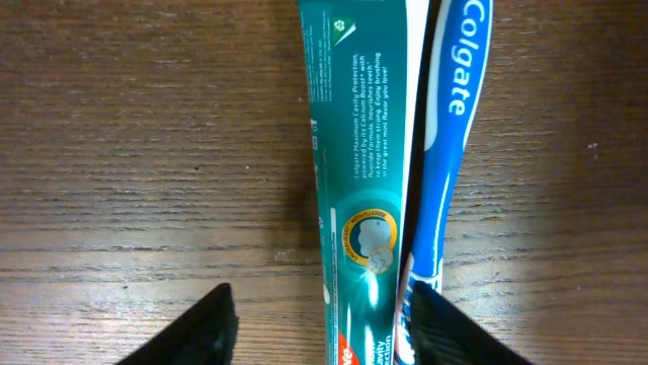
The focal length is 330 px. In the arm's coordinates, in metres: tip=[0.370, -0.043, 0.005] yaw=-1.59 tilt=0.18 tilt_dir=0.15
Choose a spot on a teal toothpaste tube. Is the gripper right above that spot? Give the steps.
Teal toothpaste tube: pixel (362, 34)
Where the gripper would land: (321, 299)
Offset right in the picture ≈ 0.009 m
Offset up in the picture ≈ 0.071 m
Picture right, in the arm's axes = (cos(yaw), sin(yaw)) = (cos(-1.59), sin(-1.59)) = (-0.019, -1.000)
Picture up, in the arm's axes = (-sin(yaw), cos(yaw)) = (1.000, -0.019)
Move = offset right × picture right + offset up × picture up = 0.009 × (-0.019, -1.000) + 0.071 × (1.000, -0.019) = (0.071, -0.010) m
New position = tip + move = (0.370, -0.043) + (0.071, -0.010) = (0.441, -0.053) m
Length of the move = √(0.071² + (-0.010)²) = 0.072 m
Lined up (within 0.02 m)? 0.072 ≥ 0.02, so no
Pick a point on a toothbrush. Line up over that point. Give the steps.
Toothbrush: pixel (462, 30)
Where the gripper would land: (321, 299)
Offset right in the picture ≈ 0.033 m
Offset up in the picture ≈ 0.073 m
Picture right, in the arm's axes = (cos(yaw), sin(yaw)) = (cos(-1.59), sin(-1.59)) = (-0.019, -1.000)
Picture up, in the arm's axes = (-sin(yaw), cos(yaw)) = (1.000, -0.019)
Move = offset right × picture right + offset up × picture up = 0.033 × (-0.019, -1.000) + 0.073 × (1.000, -0.019) = (0.072, -0.034) m
New position = tip + move = (0.370, -0.043) + (0.072, -0.034) = (0.442, -0.077) m
Length of the move = √(0.072² + (-0.034)²) = 0.080 m
Already lined up (within 0.02 m)? 0.080 ≥ 0.02, so no
